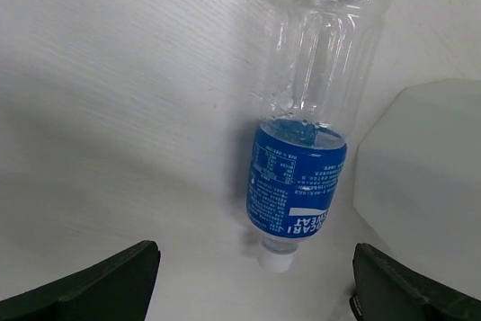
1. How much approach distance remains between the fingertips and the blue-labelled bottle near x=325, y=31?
about 174 millimetres
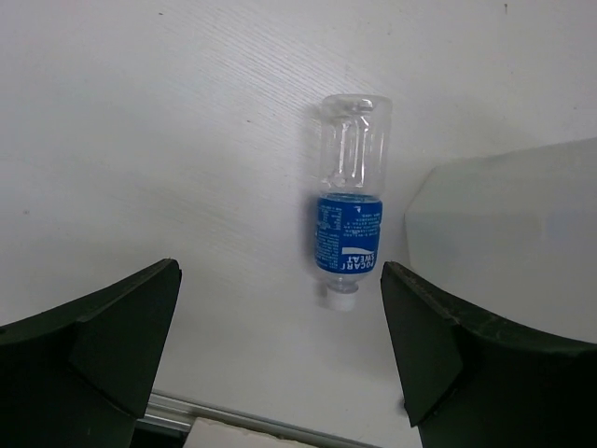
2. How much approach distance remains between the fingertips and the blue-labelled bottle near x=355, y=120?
about 243 millimetres
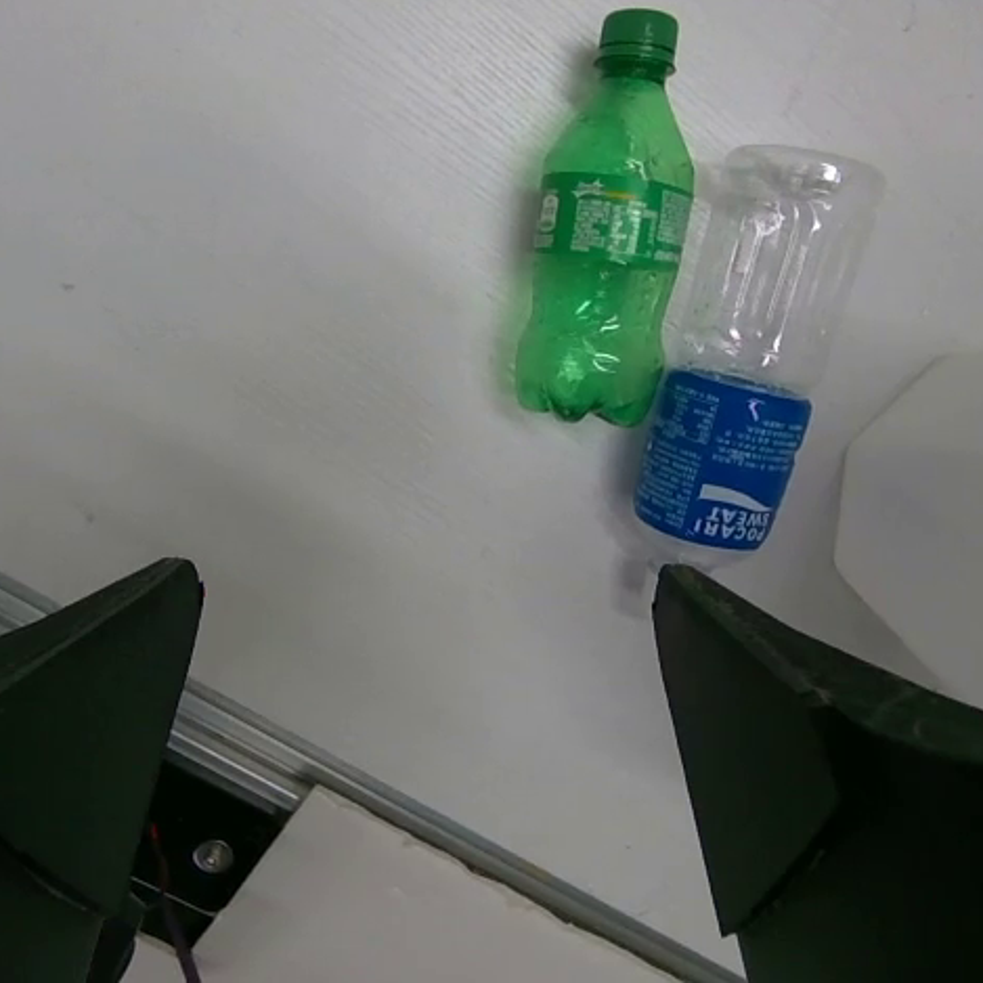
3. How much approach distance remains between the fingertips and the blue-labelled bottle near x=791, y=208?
about 248 millimetres
